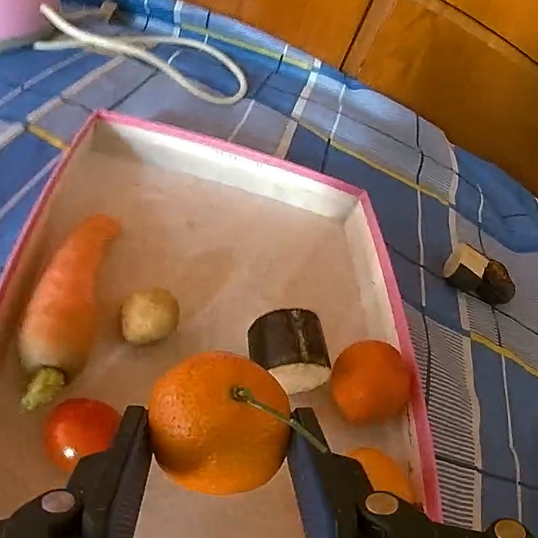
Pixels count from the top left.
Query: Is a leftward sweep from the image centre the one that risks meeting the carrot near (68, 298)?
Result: yes
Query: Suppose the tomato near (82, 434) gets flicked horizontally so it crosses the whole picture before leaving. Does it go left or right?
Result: right
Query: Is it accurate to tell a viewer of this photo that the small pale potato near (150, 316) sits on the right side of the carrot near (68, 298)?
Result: yes
